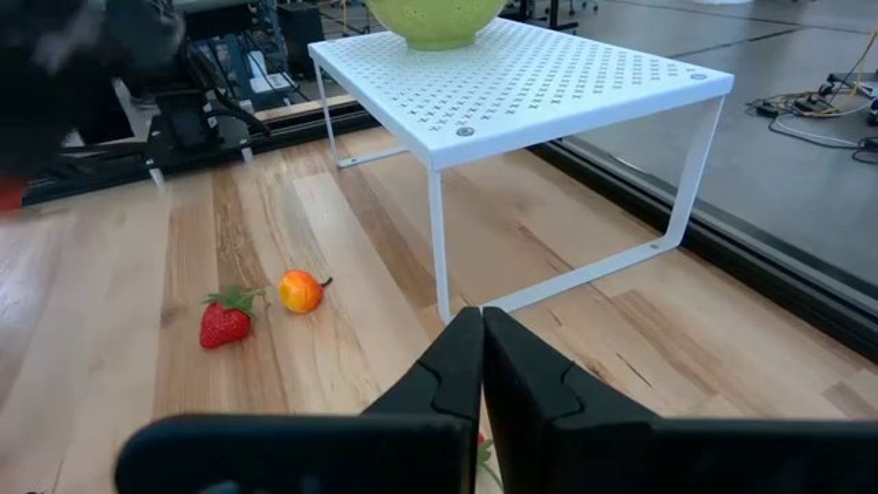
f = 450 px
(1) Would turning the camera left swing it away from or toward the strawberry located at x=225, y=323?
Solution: toward
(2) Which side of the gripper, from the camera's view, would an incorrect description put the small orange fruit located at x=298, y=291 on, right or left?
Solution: right
